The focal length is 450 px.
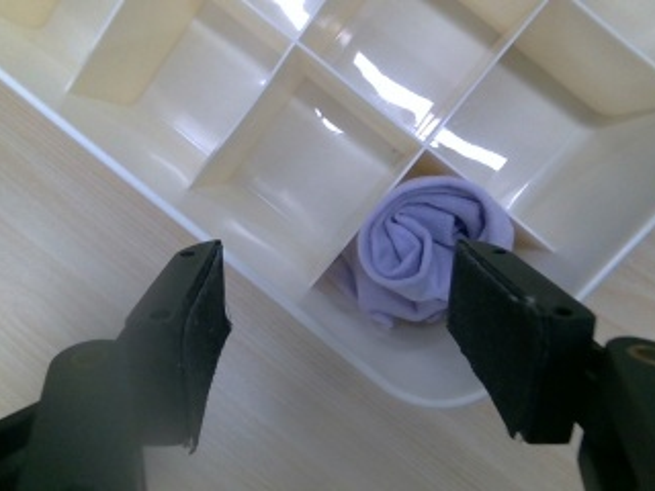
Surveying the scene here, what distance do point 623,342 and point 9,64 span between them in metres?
0.18

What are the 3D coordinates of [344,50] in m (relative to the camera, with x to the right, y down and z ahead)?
(0.007, -0.085, 0.194)

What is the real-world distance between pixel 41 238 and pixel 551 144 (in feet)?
0.80

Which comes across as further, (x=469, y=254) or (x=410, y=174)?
(x=410, y=174)

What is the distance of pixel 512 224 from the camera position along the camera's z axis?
16.1cm

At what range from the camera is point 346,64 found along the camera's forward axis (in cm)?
19.5

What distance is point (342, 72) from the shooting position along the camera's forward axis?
0.20 meters

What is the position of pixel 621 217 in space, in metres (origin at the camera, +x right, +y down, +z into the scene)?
(0.087, -0.008, 0.138)

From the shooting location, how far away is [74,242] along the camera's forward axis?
0.21 meters

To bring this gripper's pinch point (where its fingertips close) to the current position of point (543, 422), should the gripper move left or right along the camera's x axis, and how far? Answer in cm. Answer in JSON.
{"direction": "right", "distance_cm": 3.5}

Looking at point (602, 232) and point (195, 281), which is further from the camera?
point (602, 232)

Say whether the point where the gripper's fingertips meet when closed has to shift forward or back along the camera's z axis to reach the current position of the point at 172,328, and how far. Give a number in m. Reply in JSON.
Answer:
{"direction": "back", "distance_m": 0.045}

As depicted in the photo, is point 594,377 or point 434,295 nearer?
point 594,377

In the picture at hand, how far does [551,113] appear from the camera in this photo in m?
0.20

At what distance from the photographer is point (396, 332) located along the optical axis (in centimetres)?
17.9

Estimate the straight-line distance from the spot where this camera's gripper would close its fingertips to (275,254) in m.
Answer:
0.06

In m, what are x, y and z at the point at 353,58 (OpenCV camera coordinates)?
(0.011, -0.081, 0.194)

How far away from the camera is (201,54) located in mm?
197

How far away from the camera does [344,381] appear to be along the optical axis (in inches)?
8.59

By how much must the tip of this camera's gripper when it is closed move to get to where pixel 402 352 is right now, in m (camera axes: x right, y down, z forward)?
(0.025, 0.030, 0.049)

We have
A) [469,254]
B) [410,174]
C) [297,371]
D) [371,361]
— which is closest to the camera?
[469,254]

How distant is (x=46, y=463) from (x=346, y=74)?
0.18 metres

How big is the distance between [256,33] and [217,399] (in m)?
0.18

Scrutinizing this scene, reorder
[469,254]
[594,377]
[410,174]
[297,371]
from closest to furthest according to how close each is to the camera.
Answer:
[594,377] → [469,254] → [410,174] → [297,371]

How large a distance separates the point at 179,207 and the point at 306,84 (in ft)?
0.30

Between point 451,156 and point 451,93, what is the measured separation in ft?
0.09

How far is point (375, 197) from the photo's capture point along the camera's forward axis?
19.5 centimetres
